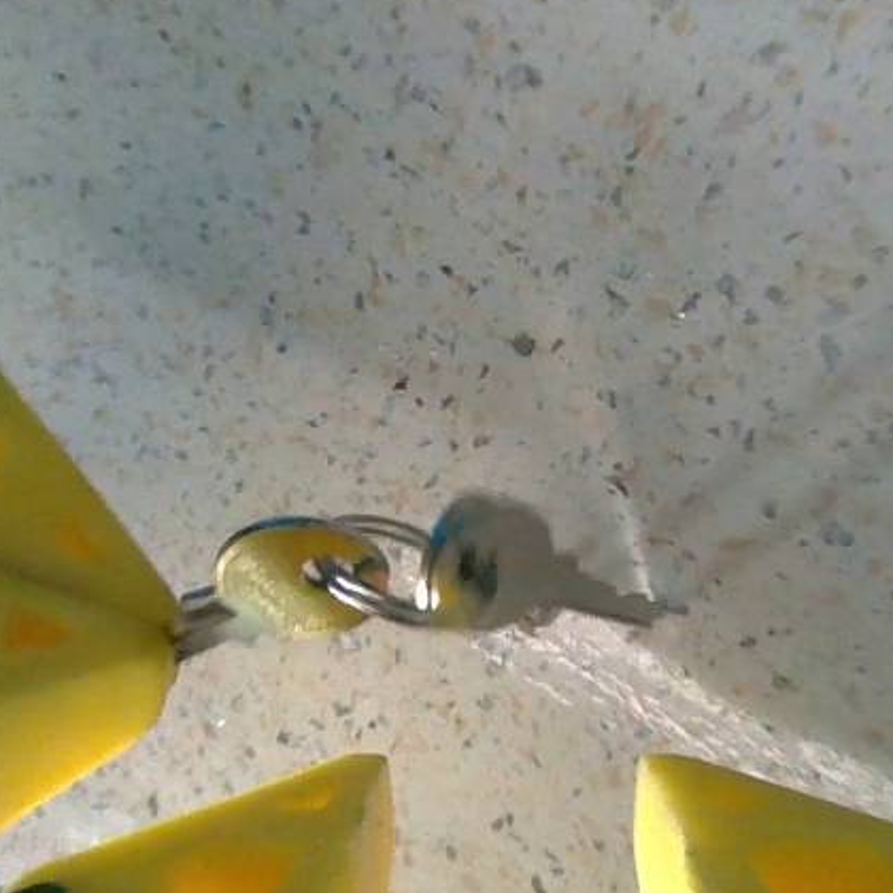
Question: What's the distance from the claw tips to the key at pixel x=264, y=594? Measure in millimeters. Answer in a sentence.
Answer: The key at pixel x=264, y=594 is located 36 millimeters from the end effector's fingertips.

